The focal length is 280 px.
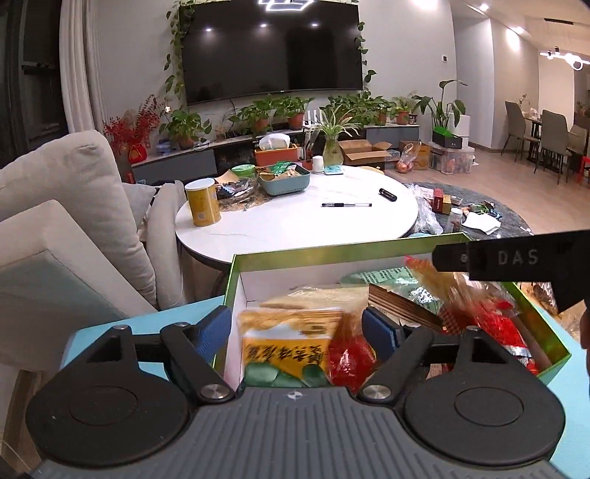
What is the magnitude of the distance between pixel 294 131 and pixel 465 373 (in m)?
2.338

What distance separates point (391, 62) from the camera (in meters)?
2.223

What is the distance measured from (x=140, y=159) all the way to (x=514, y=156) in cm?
496.1

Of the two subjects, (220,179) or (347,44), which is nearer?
(220,179)

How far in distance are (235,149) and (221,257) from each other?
1731 millimetres

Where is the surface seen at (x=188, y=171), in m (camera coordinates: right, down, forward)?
(-0.840, -0.592, 2.015)

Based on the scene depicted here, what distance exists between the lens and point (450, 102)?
2.569m

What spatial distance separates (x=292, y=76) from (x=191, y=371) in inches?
98.17

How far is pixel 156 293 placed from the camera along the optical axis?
54.9cm

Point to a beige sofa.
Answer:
(55, 220)

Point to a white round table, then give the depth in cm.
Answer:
[295,217], 74.1 cm

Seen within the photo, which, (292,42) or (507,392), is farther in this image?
(292,42)

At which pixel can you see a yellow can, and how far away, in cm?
(202, 202), 71.3 cm

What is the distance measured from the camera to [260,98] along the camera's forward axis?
2104mm

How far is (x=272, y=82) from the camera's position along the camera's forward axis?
2.038 metres

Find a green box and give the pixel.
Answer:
[332, 254]

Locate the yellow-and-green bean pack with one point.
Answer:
[284, 349]

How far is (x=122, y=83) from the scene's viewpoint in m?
1.635

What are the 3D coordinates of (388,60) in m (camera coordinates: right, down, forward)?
(0.949, -1.876, 2.206)

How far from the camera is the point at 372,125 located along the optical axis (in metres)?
2.316

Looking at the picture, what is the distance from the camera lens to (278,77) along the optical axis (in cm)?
202.7
